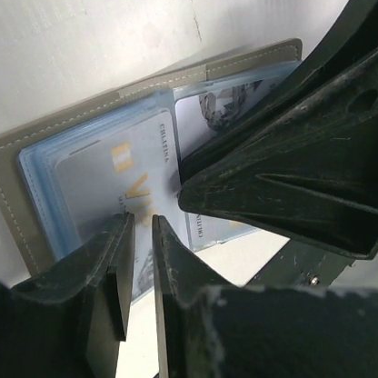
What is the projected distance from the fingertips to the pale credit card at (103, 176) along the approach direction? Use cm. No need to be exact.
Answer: Along the tool axis, the pale credit card at (103, 176) sits beyond the tool tip by 1 centimetre.
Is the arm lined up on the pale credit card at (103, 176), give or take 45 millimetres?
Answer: Yes
